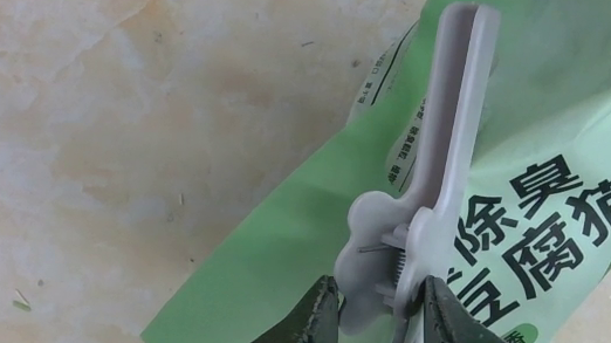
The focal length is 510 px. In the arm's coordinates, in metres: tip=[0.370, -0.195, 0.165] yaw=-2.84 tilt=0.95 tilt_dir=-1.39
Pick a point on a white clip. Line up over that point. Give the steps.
White clip: at (396, 254)
Spot straight below the gripper: (381, 291)
Error right in the picture ≈ 0.005 m
Error up in the picture ≈ 0.011 m
Picture right, in the arm's axes = (cos(yaw), sin(yaw)) = (cos(-2.84), sin(-2.84)) = (-0.955, -0.297)
Picture up, in the arm's axes = (-sin(yaw), cos(yaw)) = (0.297, -0.955)
Move = error right · picture right + error up · picture up = 0.005 · (-0.955, -0.297) + 0.011 · (0.297, -0.955) = (-0.002, -0.012) m
Target = tip + move = (0.370, -0.195) + (-0.002, -0.012) = (0.368, -0.207) m
Length of the move = √((-0.002)² + (-0.012)²) = 0.012 m
Lined up to begin with (within 0.02 m)? 0.012 < 0.02, so yes
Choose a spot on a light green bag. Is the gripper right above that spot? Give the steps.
Light green bag: at (589, 146)
Spot straight below the gripper: (381, 291)
Error right in the picture ≈ 0.075 m
Error up in the picture ≈ 0.049 m
Picture right, in the arm's axes = (cos(yaw), sin(yaw)) = (cos(-2.84), sin(-2.84)) = (-0.955, -0.297)
Picture up, in the arm's axes = (-sin(yaw), cos(yaw)) = (0.297, -0.955)
Move = error right · picture right + error up · picture up = 0.075 · (-0.955, -0.297) + 0.049 · (0.297, -0.955) = (-0.057, -0.069) m
Target = tip + move = (0.370, -0.195) + (-0.057, -0.069) = (0.313, -0.264) m
Length of the move = √((-0.057)² + (-0.069)²) = 0.089 m
Lined up (within 0.02 m)? 0.089 ≥ 0.02, so no
